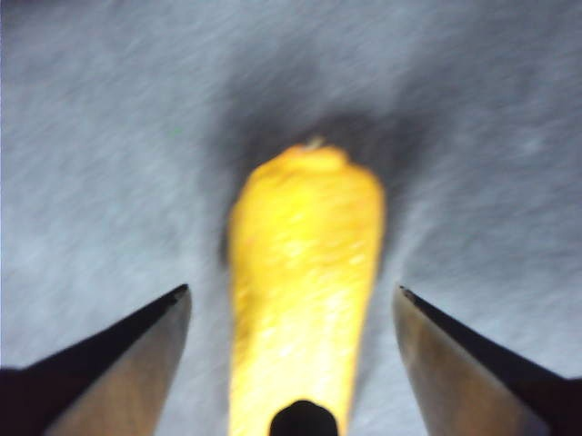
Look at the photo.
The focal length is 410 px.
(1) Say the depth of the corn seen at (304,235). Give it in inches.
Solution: 4.3 inches
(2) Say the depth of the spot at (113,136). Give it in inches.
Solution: 5.4 inches
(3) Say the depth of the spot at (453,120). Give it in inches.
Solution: 5.0 inches
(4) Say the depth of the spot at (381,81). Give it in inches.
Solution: 4.9 inches
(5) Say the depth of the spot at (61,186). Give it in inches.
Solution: 5.6 inches
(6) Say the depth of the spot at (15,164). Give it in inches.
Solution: 5.6 inches
